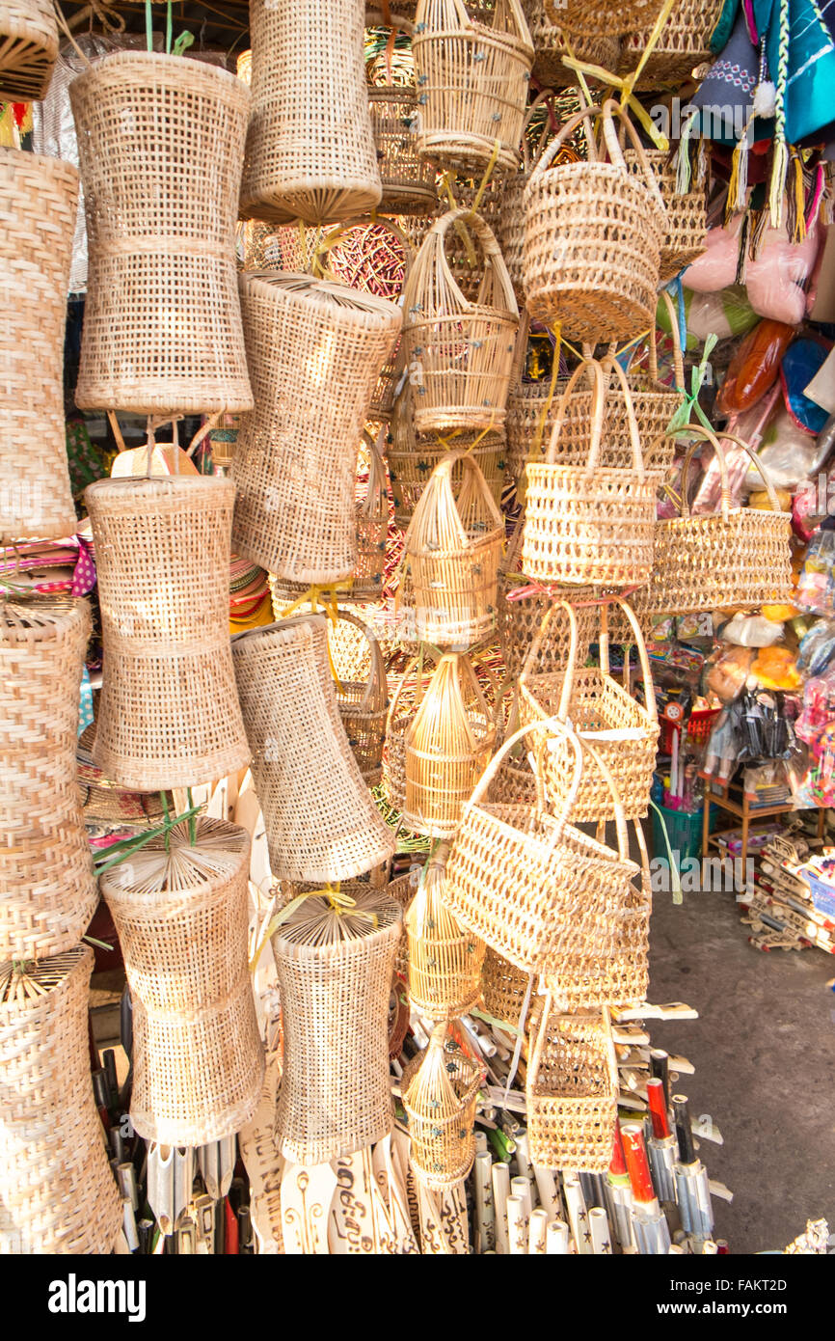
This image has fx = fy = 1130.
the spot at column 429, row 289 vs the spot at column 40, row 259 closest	spot at column 40, row 259
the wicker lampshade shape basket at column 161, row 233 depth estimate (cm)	90.5
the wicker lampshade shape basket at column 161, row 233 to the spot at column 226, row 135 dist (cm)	10.0
